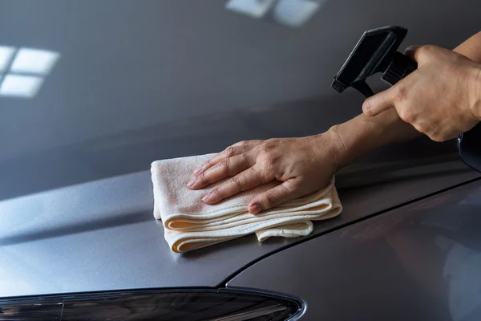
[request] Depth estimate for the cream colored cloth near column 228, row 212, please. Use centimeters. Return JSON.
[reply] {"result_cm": 84.7}
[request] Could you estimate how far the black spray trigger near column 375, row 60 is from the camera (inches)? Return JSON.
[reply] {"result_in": 33.2}
